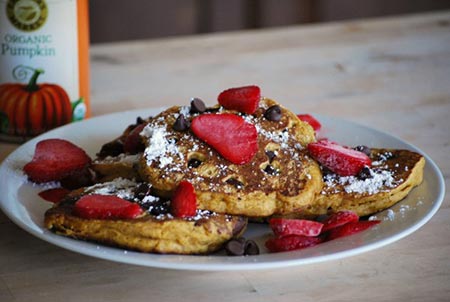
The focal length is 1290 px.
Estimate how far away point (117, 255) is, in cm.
64.1
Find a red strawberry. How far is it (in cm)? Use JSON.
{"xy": [106, 207], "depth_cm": 66.3}
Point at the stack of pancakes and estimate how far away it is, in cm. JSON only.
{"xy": [225, 185], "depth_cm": 68.3}
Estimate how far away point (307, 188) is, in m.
0.692
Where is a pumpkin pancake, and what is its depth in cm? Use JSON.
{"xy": [145, 225], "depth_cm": 65.1}
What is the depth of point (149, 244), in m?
0.651
